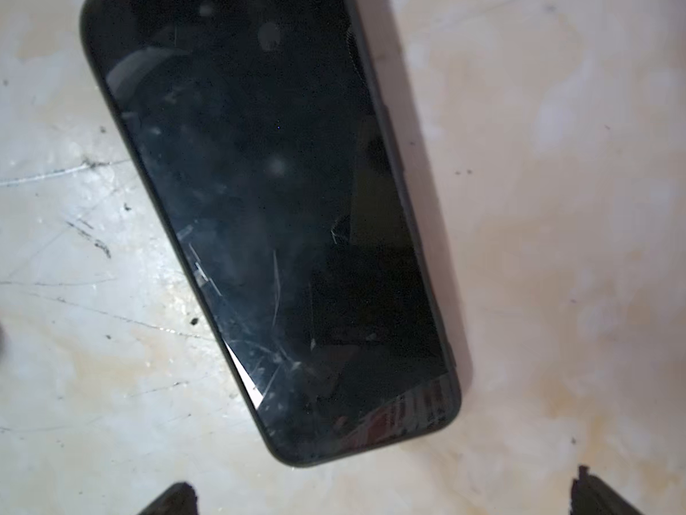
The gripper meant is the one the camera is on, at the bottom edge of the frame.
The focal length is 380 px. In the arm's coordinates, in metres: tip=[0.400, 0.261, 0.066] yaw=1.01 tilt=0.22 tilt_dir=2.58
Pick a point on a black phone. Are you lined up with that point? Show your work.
Black phone: pixel (228, 52)
Where the gripper would land: (378, 404)
Gap right in the picture ≈ -0.041 m
Gap up in the picture ≈ 0.107 m
Picture right, in the arm's axes = (cos(yaw), sin(yaw)) = (cos(1.01), sin(1.01)) = (0.532, 0.847)
Picture up, in the arm's axes = (-sin(yaw), cos(yaw)) = (-0.847, 0.532)
Move = gap right × picture right + gap up × picture up = -0.041 × (0.532, 0.847) + 0.107 × (-0.847, 0.532) = (-0.112, 0.022) m
Target = tip + move = (0.400, 0.261) + (-0.112, 0.022) = (0.288, 0.283) m
Distance to move = √((-0.112)² + 0.022²) = 0.114 m
Lined up (within 0.02 m)? 0.114 ≥ 0.02, so no
